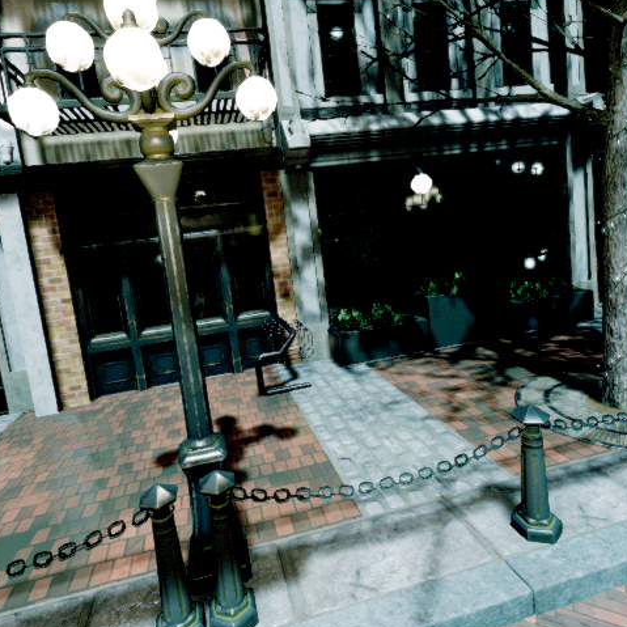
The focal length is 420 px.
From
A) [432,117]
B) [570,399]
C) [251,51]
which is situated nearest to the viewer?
[570,399]

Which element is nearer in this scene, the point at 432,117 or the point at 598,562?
the point at 598,562

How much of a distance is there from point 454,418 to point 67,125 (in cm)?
603

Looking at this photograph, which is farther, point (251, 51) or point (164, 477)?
point (251, 51)

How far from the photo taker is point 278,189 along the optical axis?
20.6 ft

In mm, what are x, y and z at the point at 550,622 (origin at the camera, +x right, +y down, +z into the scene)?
(1281, 1672, 2547)

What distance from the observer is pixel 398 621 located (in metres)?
2.43

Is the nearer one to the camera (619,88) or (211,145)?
(619,88)

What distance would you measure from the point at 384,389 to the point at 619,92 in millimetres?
3886

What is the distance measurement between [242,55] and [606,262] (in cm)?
558

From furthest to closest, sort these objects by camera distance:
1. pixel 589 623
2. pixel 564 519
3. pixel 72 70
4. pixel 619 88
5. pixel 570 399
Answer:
pixel 570 399
pixel 619 88
pixel 564 519
pixel 589 623
pixel 72 70

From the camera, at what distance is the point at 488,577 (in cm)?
265

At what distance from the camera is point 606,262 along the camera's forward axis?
13.9 feet

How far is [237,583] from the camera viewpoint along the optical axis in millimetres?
2431

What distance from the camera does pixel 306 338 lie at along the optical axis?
677 cm

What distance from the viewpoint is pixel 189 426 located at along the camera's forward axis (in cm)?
263

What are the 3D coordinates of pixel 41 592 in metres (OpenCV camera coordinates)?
(-1.81, 1.83, 2.83)

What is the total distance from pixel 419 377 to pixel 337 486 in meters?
2.53

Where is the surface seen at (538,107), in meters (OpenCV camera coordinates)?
(3.75, -3.48, 7.02)

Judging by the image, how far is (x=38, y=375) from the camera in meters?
5.69

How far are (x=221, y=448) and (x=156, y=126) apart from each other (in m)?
1.98

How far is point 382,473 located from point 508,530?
1029mm

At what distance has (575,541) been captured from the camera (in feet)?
9.42
